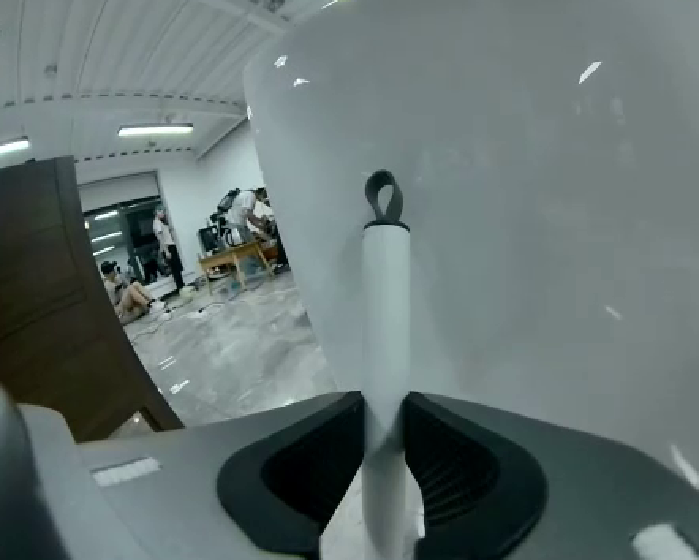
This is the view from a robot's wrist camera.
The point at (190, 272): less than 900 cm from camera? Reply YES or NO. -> YES
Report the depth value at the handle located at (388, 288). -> 10 cm
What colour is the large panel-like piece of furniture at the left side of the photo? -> Dark brown.
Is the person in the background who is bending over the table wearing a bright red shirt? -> No, the shirt is white.
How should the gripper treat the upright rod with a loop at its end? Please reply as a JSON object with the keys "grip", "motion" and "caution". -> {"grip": "Hold the rod firmly between both fingers without crushing it", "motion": "Move it slowly and keep it steady", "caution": "Avoid knocking the looped end against the glossy surface behind it"}
